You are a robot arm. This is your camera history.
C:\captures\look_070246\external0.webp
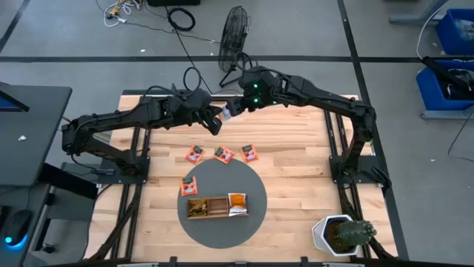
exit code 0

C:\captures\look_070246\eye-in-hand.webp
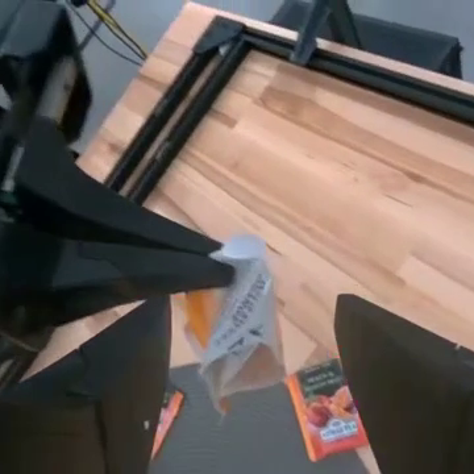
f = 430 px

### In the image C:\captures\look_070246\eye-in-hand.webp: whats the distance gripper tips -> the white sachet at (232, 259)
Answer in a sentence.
The white sachet at (232, 259) is located 3.5 cm from the end effector's fingertips.

